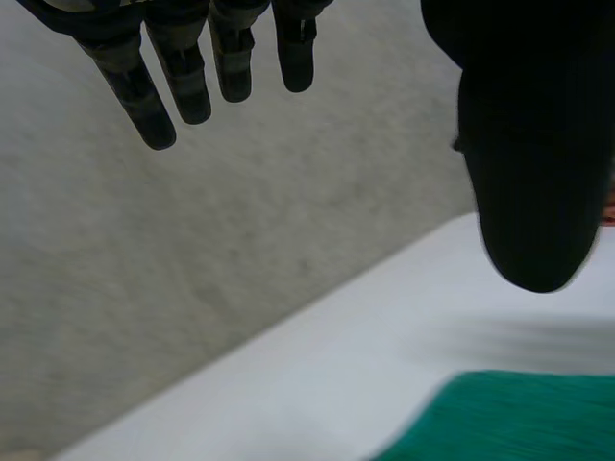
How far into the scene is the spot at 569,361, counting from the camera? A rough figure will do.
Answer:
29 centimeters or so.
Kindly provide the distance between the spot at 174,444 and the spot at 297,339. A rough figure will do.
Answer:
The distance is about 22 centimeters.
The spot at 453,92 further away than the spot at 358,120? Write 1 for yes and 0 for no.
Answer:
1
Ranking the spot at 174,444 and the spot at 297,339 by distance from the camera, which comes out farther?
Answer:
The spot at 297,339 is further.
Hey, which is nearer the camera, the spot at 10,124 or the spot at 454,244?
Answer:
The spot at 10,124 sits closer.
